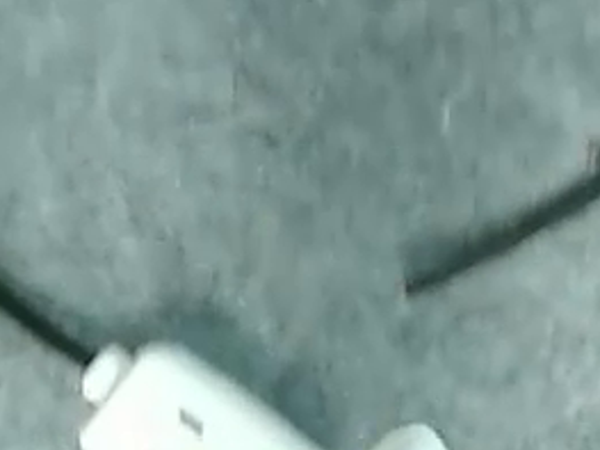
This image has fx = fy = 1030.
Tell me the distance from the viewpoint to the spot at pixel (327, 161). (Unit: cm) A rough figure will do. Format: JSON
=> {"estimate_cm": 24}
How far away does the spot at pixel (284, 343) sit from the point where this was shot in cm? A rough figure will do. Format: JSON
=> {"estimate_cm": 24}
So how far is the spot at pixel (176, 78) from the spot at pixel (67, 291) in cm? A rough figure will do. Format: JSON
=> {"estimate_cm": 5}
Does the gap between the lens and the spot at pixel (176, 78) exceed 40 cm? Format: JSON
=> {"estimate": false}
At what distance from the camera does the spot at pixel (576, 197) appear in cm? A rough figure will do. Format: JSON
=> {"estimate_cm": 23}
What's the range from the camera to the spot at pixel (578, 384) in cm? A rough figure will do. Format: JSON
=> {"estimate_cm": 23}
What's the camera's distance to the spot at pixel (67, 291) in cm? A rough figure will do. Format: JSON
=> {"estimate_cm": 25}
